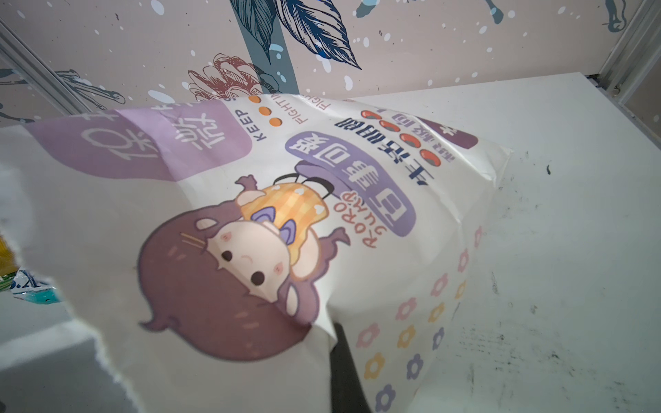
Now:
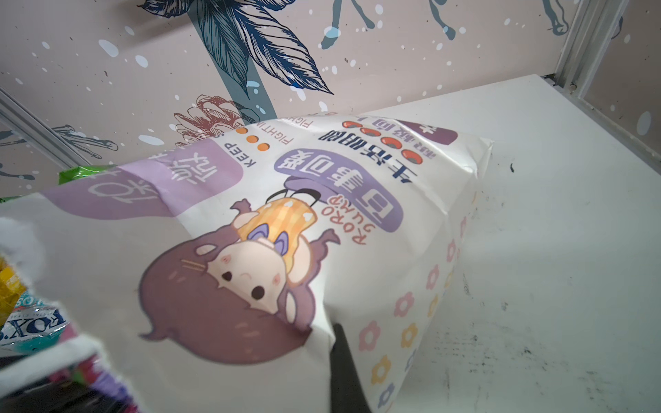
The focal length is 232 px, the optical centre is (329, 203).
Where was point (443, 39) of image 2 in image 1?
[488, 21]
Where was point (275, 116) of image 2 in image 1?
[296, 86]
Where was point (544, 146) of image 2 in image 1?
[584, 151]
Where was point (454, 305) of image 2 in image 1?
[481, 302]
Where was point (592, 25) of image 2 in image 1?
[653, 24]
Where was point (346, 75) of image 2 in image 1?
[377, 50]
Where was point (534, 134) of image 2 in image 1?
[574, 137]
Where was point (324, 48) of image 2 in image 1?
[359, 16]
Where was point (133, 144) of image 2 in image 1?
[142, 98]
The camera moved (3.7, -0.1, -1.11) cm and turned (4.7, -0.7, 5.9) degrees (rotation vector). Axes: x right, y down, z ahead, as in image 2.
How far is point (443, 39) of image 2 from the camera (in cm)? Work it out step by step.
In image 1: (488, 21)
Lens distortion: small, but non-square pixels can throw off triangulation
Estimated depth: about 41.5 cm
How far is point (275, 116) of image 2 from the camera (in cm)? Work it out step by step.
In image 1: (296, 86)
Lens distortion: small, but non-square pixels can throw off triangulation
Estimated depth: about 54.6 cm
